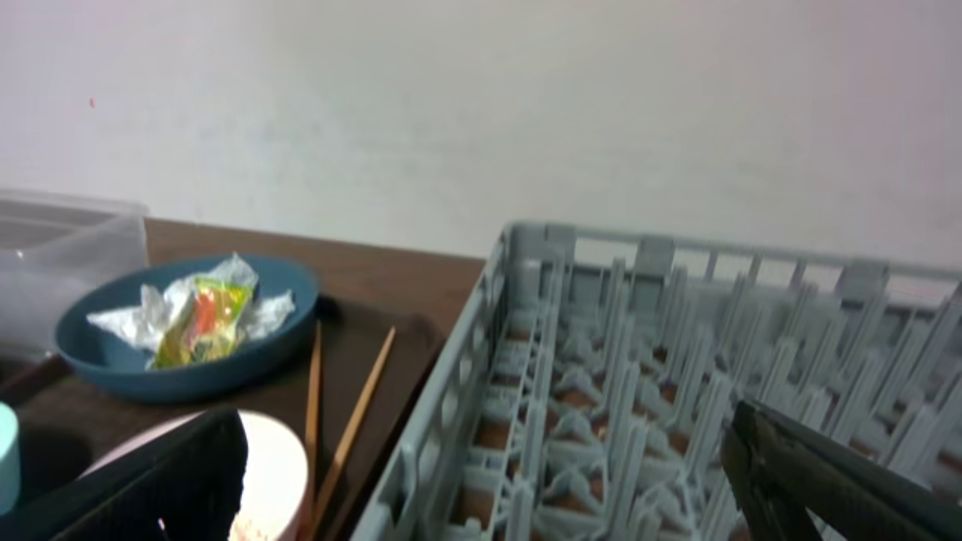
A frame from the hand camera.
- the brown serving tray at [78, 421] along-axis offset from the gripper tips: 20.2 cm
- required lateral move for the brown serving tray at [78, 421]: left
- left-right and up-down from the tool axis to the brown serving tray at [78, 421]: left: 29.3 cm, down: 17.9 cm
